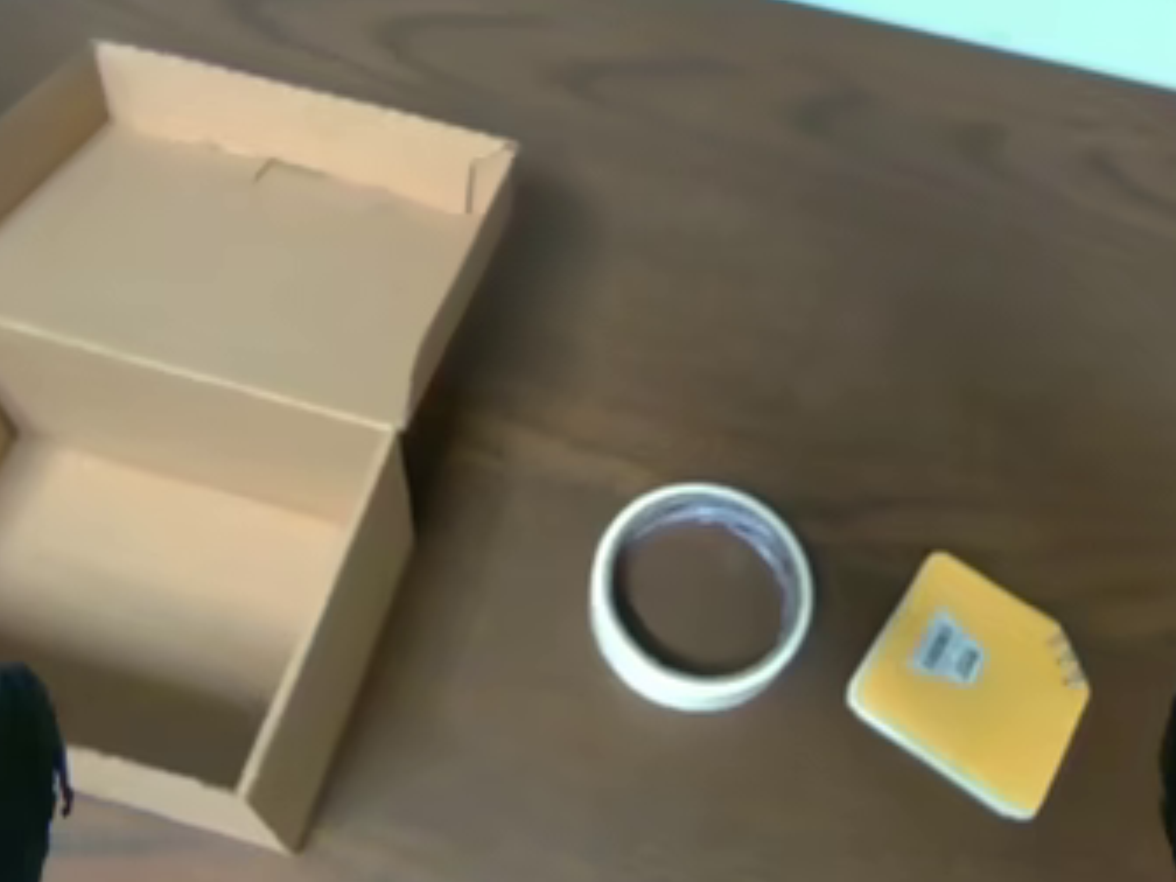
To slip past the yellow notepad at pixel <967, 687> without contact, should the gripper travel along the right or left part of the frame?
Left.
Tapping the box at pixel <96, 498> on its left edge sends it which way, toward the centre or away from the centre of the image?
Toward the centre.
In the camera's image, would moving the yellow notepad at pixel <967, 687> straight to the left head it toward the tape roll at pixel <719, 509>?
Yes.
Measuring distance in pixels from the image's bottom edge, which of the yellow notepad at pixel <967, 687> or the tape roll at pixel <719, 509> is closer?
The yellow notepad.
